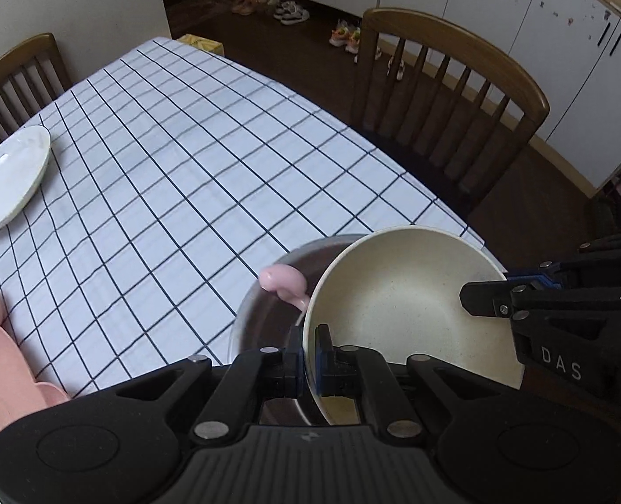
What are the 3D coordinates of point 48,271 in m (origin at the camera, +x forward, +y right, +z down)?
(0.288, -0.301, 0.022)

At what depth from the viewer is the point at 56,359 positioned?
0.810 feet

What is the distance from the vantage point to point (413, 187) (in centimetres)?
34.7

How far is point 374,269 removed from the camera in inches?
6.62

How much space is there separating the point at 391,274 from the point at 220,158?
268mm

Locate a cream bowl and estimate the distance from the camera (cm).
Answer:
[405,305], 17.4 cm

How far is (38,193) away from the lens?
13.21 inches

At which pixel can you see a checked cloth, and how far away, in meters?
(181, 173), 0.350 meters

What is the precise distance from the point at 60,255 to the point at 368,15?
0.72 meters

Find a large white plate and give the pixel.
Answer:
(5,182)

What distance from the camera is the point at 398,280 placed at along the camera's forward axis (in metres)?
0.17

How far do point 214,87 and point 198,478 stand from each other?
0.49 metres

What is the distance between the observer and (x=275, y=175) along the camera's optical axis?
35.2 centimetres

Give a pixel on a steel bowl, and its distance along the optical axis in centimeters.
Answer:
(264, 318), 24.3 centimeters

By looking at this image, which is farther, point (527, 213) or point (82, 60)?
point (527, 213)

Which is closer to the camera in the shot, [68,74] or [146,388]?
[146,388]

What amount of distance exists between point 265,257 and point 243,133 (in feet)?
0.57

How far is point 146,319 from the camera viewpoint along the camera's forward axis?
10.80 inches

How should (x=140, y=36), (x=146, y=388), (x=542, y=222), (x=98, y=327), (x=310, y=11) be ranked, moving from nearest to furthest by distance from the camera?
(x=146, y=388) < (x=98, y=327) < (x=140, y=36) < (x=542, y=222) < (x=310, y=11)

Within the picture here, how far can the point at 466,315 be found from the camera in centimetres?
16.5

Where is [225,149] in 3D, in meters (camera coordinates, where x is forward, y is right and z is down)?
(0.368, -0.100, -0.122)
